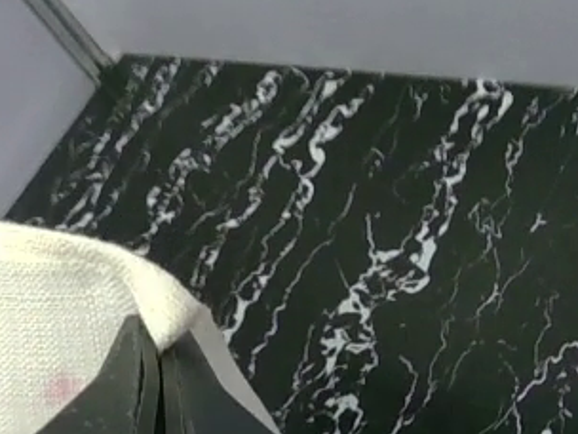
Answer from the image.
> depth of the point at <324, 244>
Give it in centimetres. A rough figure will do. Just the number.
66
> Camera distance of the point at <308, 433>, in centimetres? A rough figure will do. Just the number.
56
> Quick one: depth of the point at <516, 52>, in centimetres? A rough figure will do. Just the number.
65
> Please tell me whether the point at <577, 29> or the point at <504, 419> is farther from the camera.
point at <577, 29>
